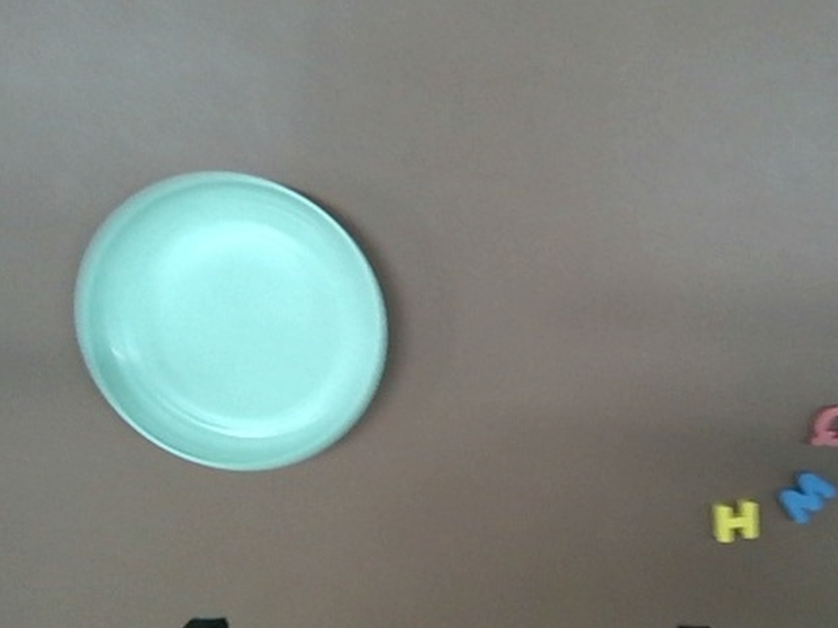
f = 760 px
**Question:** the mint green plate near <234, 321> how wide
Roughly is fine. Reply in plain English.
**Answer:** Just about 20 cm.

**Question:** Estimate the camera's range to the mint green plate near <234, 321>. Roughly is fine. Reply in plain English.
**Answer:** The depth is 52 cm.

